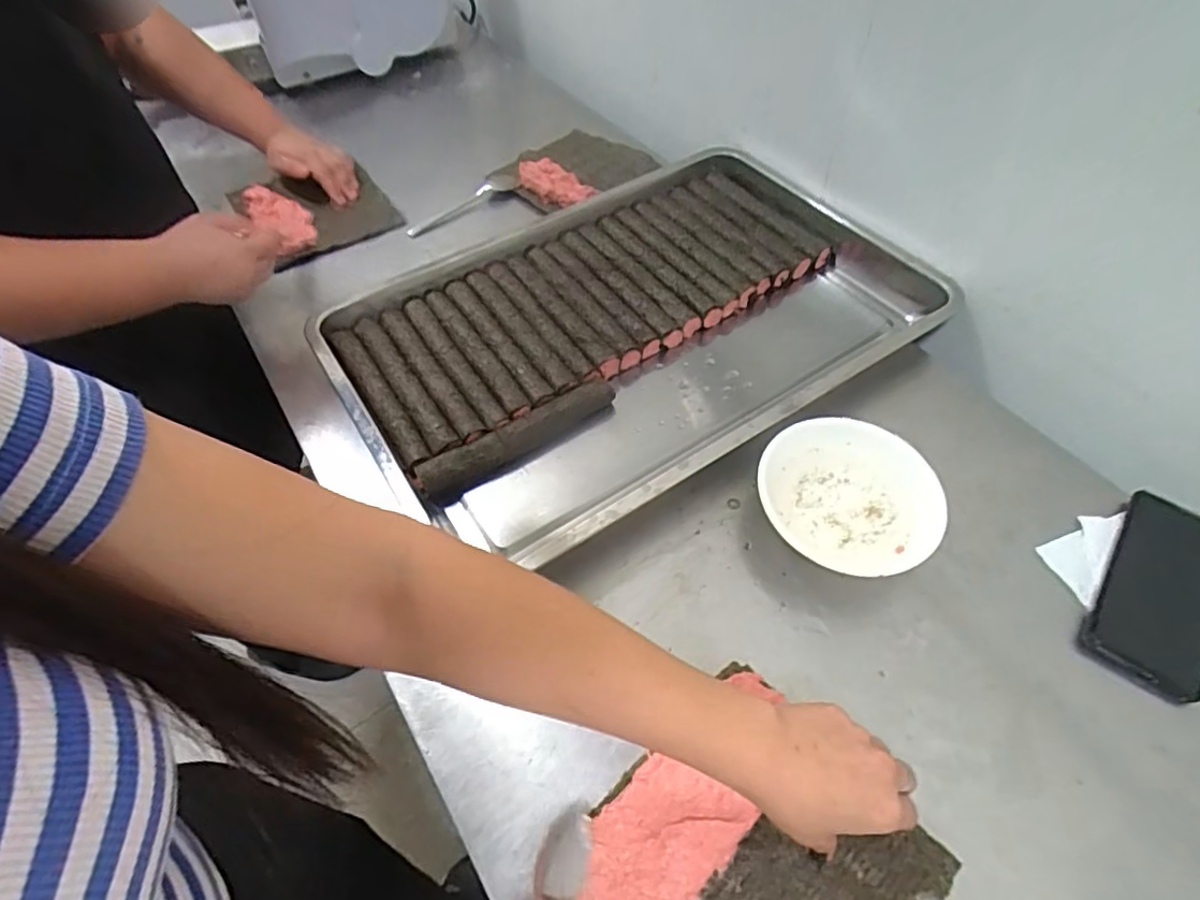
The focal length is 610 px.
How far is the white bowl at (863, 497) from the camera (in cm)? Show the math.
Opposite edges: (759, 497), (946, 497)
Actual size ≈ 15.8 cm
Size in pixels = 946 − 759 = 187 px
Distance = focal length × actual size ÷ size in pixels = 610 × 15.8 ÷ 187 = 51.5 cm
